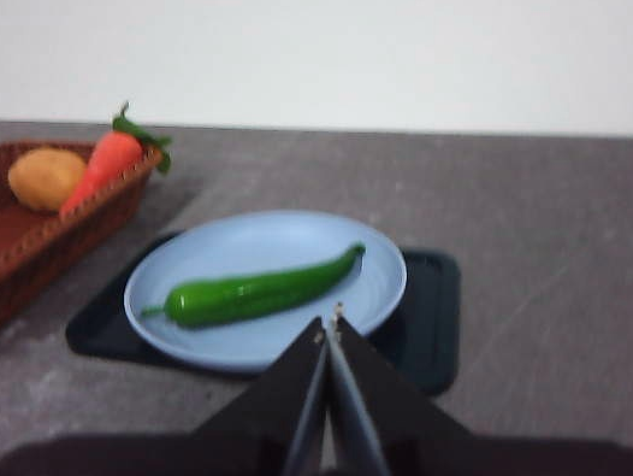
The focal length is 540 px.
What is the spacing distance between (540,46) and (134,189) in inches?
20.37

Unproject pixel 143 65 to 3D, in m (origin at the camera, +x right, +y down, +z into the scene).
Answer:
(-0.254, -0.253, 0.801)

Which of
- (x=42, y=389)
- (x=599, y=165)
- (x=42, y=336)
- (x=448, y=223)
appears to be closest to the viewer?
(x=42, y=389)

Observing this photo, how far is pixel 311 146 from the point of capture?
726 mm

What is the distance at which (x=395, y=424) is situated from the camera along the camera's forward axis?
0.270 feet

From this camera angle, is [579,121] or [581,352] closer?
[581,352]

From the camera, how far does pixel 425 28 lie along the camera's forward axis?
2.274 ft

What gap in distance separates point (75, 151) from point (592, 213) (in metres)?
0.514

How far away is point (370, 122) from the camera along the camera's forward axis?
76.7cm

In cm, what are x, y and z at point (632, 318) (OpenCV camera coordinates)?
(22.0, 5.6, 37.7)

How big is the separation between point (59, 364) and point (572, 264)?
39.0 centimetres

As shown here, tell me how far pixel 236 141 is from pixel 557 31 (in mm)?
439

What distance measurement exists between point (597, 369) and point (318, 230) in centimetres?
24.0

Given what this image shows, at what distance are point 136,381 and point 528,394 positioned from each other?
0.790 ft

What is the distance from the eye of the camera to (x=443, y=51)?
2.299 feet

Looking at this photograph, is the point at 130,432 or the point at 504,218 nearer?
the point at 130,432

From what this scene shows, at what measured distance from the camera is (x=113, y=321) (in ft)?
1.301

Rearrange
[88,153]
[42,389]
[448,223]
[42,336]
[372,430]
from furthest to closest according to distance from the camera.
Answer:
[88,153]
[448,223]
[42,336]
[42,389]
[372,430]

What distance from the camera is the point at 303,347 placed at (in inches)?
4.36

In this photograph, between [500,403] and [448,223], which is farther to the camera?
[448,223]

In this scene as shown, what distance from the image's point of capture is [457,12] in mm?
676

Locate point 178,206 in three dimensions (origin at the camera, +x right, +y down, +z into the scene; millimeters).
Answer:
(-147, -33, 581)

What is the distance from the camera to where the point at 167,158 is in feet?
1.878
